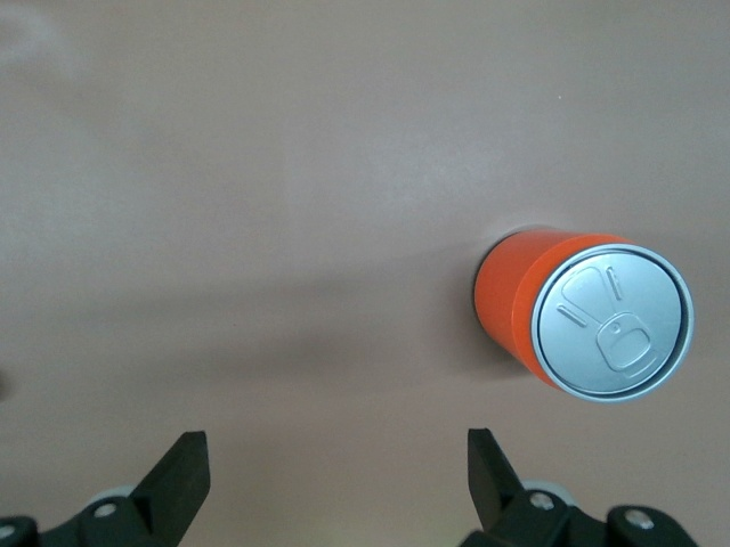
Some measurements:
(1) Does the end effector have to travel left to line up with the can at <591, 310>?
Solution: no
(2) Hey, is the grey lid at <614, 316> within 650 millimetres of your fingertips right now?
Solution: yes
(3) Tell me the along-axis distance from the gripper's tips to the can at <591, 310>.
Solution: Approximately 276 millimetres.
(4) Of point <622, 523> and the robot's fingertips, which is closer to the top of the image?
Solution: The robot's fingertips.
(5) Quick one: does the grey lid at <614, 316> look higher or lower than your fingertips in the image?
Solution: Higher.
